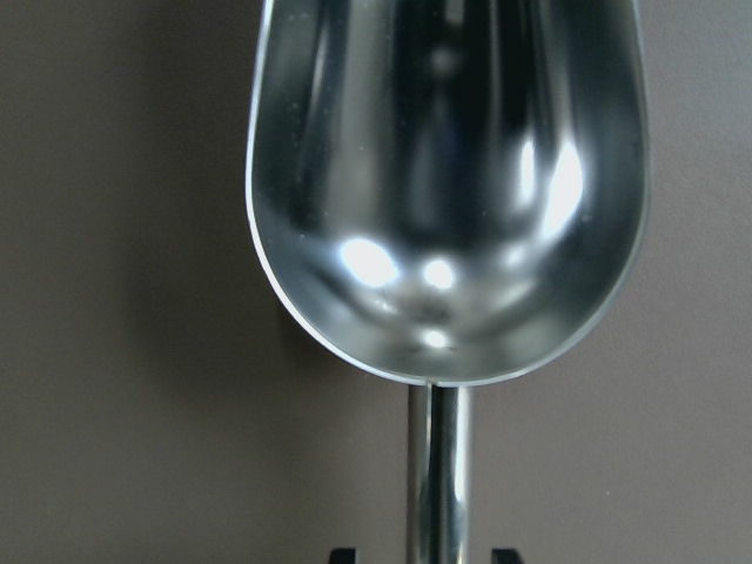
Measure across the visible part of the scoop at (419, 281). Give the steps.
Actual span ≈ 8.9 cm
Opposite edges: (270, 281), (623, 281)
Span in pixels = 623 - 270 = 353 px
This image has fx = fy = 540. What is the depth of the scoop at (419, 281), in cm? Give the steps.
Depth = focal length · actual span / span in pixels = 540 · 8.9 / 353 = 13.6 cm
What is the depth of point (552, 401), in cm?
18.3
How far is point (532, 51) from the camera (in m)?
0.131
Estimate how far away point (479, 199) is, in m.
0.133
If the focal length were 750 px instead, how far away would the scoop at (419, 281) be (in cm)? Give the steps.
Depth = focal length · actual span / span in pixels = 750 · 8.9 / 353 = 18.9 cm
